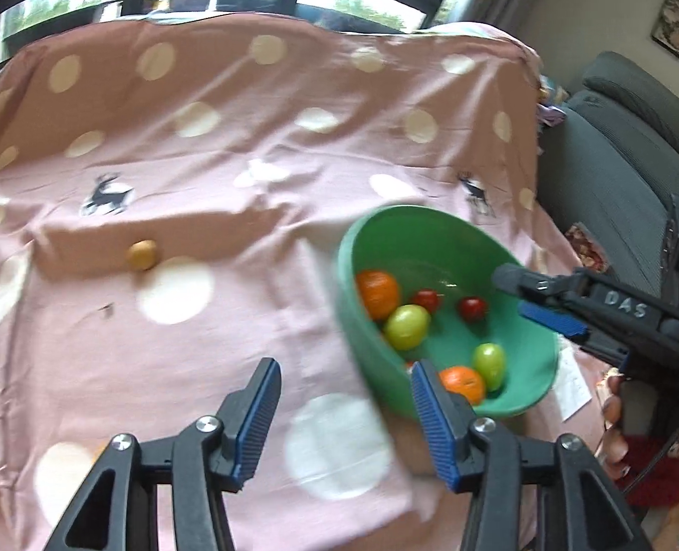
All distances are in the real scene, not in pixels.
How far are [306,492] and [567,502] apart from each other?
6.11 inches

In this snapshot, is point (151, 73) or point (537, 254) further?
point (537, 254)

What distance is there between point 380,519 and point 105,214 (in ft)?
1.101

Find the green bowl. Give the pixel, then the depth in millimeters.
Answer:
(349,282), 187 millimeters

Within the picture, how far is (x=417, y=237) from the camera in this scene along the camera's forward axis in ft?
0.946

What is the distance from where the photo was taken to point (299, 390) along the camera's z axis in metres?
0.193

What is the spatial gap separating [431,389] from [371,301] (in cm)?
14.9

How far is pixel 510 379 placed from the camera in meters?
0.235

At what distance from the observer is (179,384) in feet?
0.608

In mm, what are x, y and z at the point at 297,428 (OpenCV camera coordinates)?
(-28, 98, 178)

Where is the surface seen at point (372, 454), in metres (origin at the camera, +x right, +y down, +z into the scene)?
(0.020, 0.108, 0.162)

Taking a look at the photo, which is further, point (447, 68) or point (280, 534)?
point (447, 68)

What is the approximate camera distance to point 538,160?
1.957ft

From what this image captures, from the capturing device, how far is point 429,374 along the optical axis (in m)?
0.100

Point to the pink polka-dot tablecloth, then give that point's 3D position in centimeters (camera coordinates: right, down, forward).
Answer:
[228,172], at (-13.9, -13.0, 35.1)

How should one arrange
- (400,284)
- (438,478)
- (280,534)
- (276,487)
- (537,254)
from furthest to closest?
1. (537,254)
2. (400,284)
3. (438,478)
4. (276,487)
5. (280,534)

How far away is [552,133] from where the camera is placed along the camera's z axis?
60.1 centimetres

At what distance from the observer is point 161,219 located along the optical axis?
9.49 inches

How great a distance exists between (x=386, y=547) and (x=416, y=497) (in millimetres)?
39
